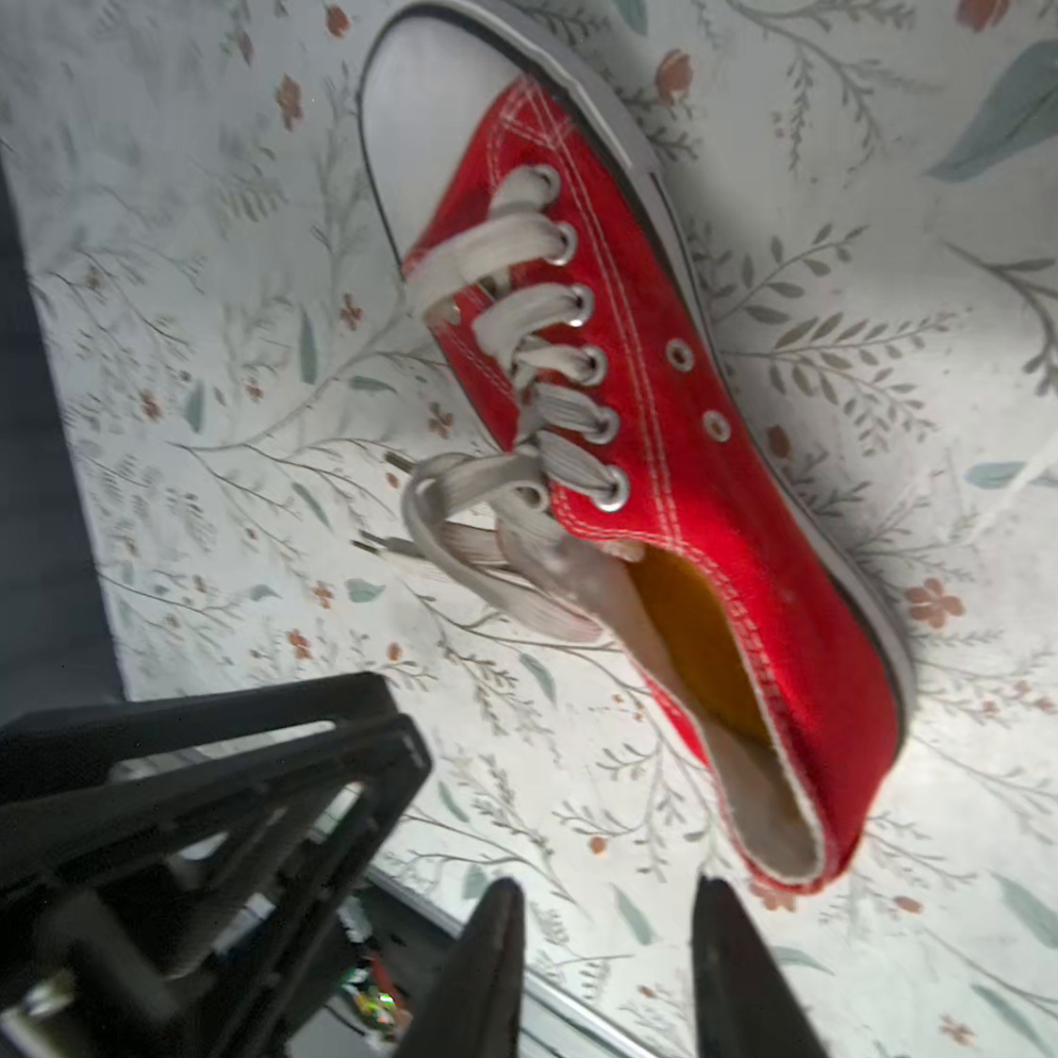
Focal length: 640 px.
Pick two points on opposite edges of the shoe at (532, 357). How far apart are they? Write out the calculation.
Actual span ≈ 26.2 cm
Edges: (372, 50), (810, 890)
Apparent span = √((810 - 372)² + (890 - 50)²) = 947 px
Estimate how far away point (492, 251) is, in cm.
15.9
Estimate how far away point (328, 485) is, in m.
0.31
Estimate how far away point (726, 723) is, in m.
0.17
